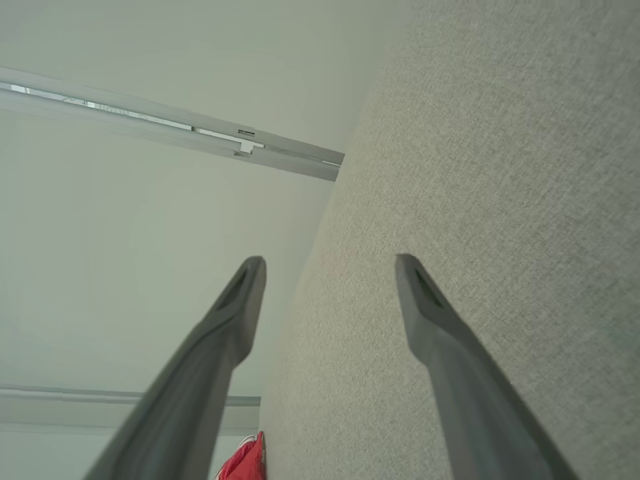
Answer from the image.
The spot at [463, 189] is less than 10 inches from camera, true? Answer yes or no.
yes
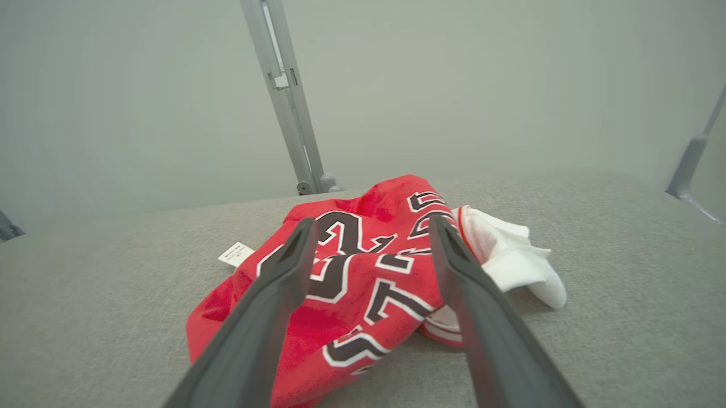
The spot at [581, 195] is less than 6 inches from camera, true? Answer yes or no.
no
